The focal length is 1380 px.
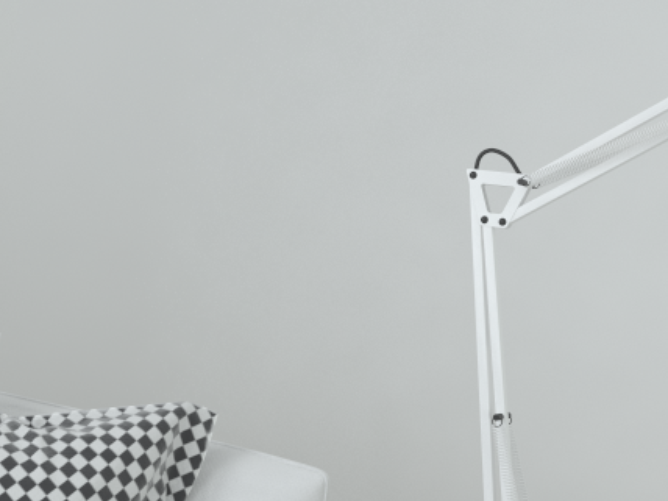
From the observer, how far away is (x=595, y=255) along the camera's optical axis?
6.78 feet

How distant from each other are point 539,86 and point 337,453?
0.66 meters

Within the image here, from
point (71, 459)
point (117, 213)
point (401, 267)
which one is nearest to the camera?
point (71, 459)

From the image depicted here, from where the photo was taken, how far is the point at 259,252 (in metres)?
2.31

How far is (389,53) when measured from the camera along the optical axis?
2.22 m

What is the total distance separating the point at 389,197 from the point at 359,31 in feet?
0.91

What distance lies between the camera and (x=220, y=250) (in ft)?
7.67

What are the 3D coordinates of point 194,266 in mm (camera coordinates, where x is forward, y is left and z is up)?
(2359, 239, -27)

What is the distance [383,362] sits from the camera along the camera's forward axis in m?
2.20

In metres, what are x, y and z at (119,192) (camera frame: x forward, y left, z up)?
(2.43, 0.38, 0.10)

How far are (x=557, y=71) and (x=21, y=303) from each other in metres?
1.06

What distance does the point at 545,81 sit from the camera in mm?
2109

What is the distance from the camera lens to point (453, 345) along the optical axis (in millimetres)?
2153

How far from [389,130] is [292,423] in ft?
1.64

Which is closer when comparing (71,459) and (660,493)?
(71,459)

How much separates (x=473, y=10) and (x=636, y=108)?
300 mm

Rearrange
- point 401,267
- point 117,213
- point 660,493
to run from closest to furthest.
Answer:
1. point 660,493
2. point 401,267
3. point 117,213

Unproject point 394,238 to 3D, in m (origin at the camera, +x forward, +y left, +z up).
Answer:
(2.20, -0.09, 0.02)

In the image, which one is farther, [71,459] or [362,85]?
[362,85]

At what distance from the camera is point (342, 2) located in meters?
2.26

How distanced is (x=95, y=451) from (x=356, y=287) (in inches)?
33.1

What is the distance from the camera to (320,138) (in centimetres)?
227

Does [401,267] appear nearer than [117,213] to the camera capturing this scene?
Yes
